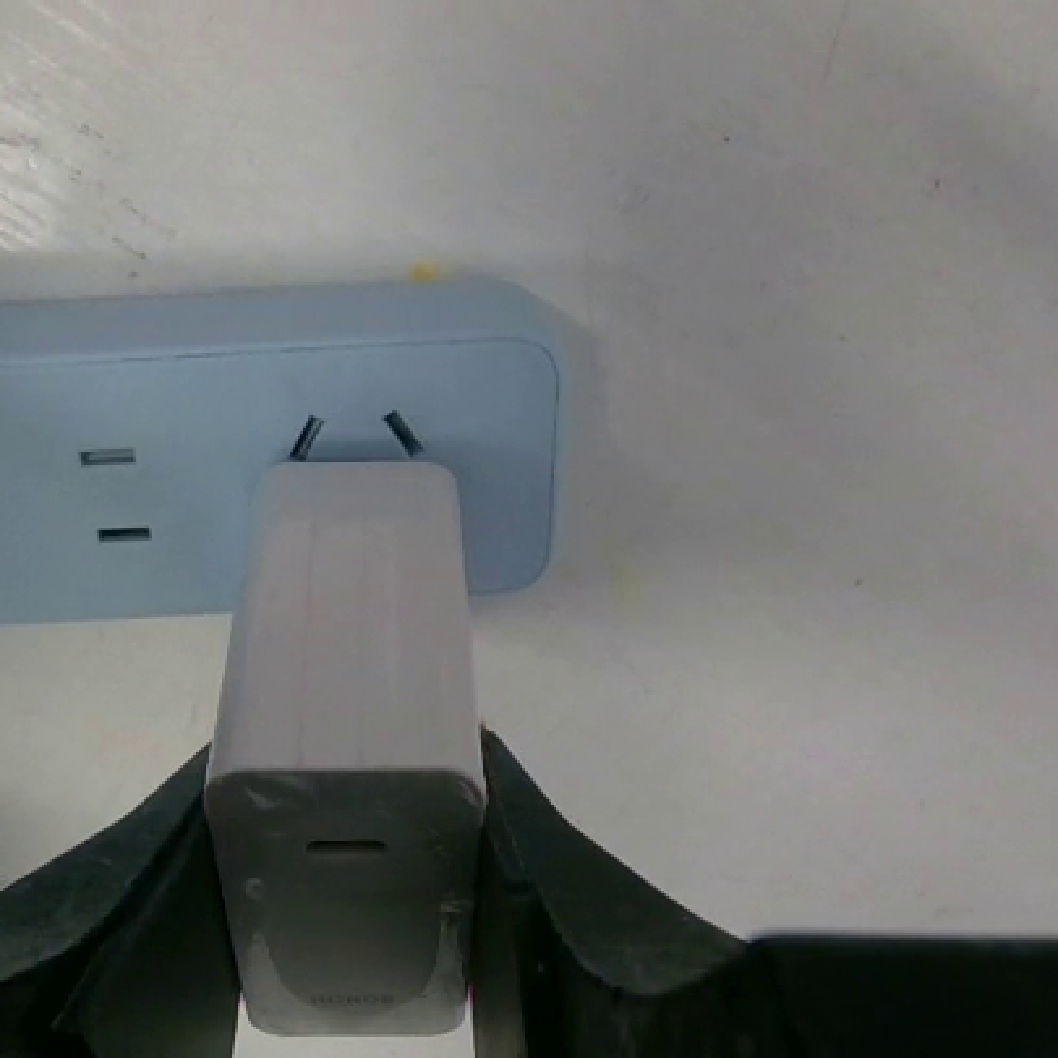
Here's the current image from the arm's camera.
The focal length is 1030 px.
Scanning sideways across the image, starting from which edge, right or left, would the white plug turn up sooner?
A) right
B) left
B
If you guide a person facing the camera toward the pale blue power strip by clock directions, with 12 straight ahead, is it closer to 9 o'clock or 3 o'clock?
A) 9 o'clock
B) 3 o'clock
B
In standard pixel coordinates, does the pale blue power strip have a larger x-coordinate than the white plug?
A) no
B) yes
A
